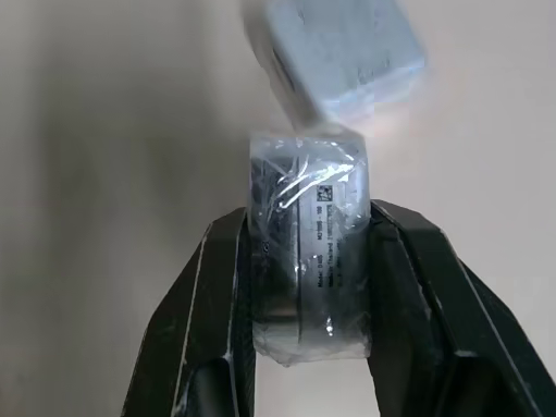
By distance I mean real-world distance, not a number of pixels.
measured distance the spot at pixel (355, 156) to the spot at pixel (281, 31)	0.071 m
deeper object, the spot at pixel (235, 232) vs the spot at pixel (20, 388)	the spot at pixel (20, 388)
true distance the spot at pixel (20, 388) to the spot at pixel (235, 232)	0.085 m
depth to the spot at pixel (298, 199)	0.082 m
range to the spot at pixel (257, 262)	0.083 m
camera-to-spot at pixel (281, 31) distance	0.136 m
